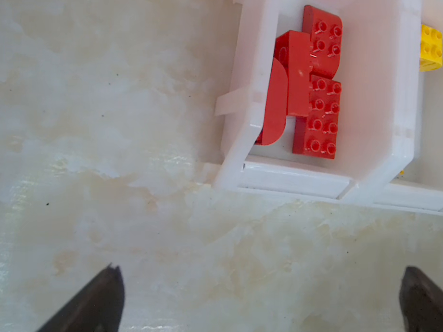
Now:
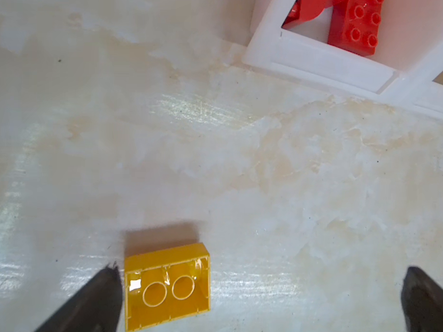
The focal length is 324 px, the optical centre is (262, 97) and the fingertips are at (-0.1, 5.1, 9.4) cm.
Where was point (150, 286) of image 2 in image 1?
out of view
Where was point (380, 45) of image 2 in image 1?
[338, 152]
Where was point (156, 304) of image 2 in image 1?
out of view
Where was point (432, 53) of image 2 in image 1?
[380, 166]
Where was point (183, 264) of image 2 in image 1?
out of view
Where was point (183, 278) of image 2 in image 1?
out of view
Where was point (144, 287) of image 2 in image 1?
out of view
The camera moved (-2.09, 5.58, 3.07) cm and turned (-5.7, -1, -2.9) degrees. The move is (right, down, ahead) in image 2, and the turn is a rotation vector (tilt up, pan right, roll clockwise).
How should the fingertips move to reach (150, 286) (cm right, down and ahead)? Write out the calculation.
Same point in image 1: out of view, so can't triangulate
Depth by eye: about 18.2 cm
Right of the camera: about -6.3 cm
Down from the camera: about 9.9 cm
From the fingertips = (right, down, depth) - fingertips = (-6.3, 9.9, 18.2) - (-0.1, 5.1, 9.4) = (-6.2, 4.8, 8.8) cm
Between the fingers? no
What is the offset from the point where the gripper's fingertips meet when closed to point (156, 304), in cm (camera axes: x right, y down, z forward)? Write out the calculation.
Same point in image 1: out of view, so can't triangulate
Depth by eye: about 18.4 cm
Right of the camera: about -6.0 cm
Down from the camera: about 11.0 cm
From the fingertips = (right, down, depth) - fingertips = (-6.0, 11.0, 18.4) - (-0.1, 5.1, 9.4) = (-5.9, 5.9, 9.0) cm
Between the fingers? no
